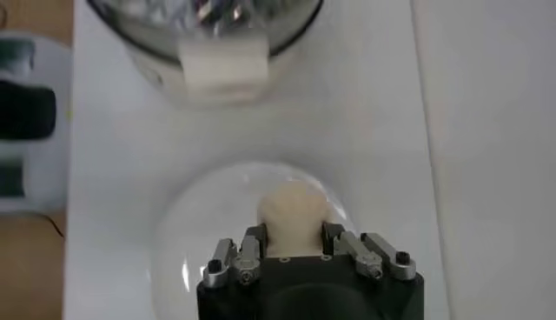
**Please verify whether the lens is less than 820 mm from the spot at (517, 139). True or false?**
true

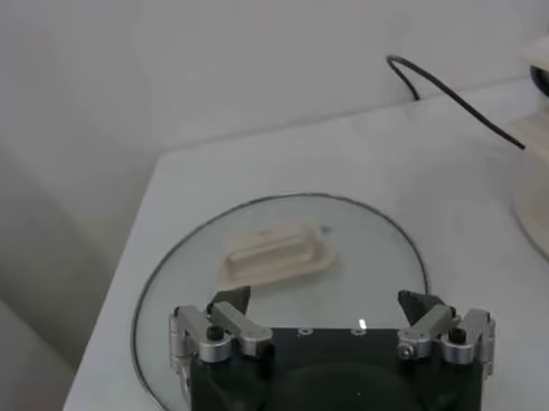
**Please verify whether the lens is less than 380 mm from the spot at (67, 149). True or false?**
false

